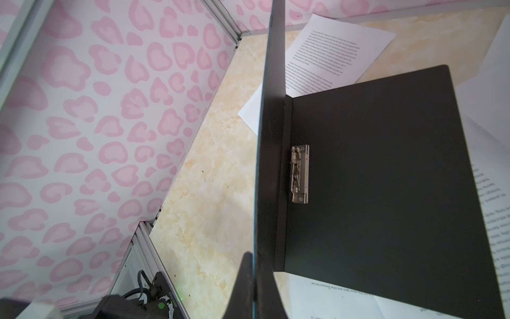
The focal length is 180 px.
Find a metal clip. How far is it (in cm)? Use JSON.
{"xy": [300, 152], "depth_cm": 31.5}
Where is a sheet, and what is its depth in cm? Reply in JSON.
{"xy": [333, 50], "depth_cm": 38.3}
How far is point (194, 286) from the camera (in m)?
0.423
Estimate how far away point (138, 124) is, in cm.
55.3
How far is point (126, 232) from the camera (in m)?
0.632
